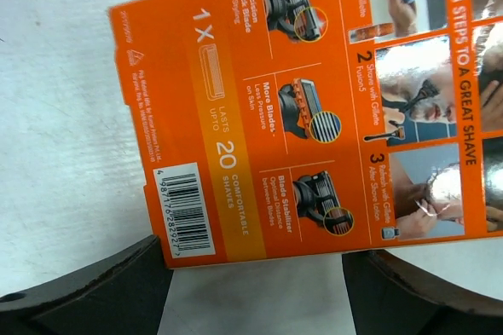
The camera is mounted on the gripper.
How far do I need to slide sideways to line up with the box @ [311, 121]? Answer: right: 1.8 cm
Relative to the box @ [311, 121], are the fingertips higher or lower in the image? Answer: lower
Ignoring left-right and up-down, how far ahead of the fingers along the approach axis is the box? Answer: 0.7 cm
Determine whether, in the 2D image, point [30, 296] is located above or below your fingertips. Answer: below
